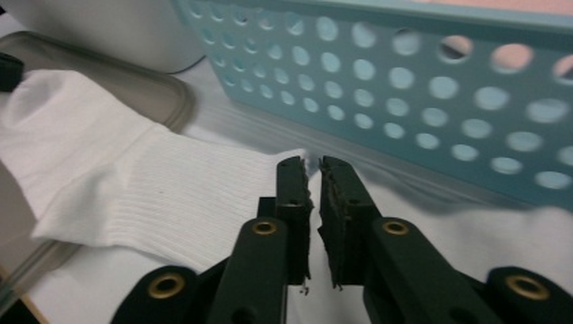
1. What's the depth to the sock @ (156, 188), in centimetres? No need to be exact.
16
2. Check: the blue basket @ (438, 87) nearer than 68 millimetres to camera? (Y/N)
N.
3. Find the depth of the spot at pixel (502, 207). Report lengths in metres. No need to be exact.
0.13
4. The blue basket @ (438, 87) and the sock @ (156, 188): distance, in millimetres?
146
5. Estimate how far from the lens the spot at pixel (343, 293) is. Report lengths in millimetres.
120
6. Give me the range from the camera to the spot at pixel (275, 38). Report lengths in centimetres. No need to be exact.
13
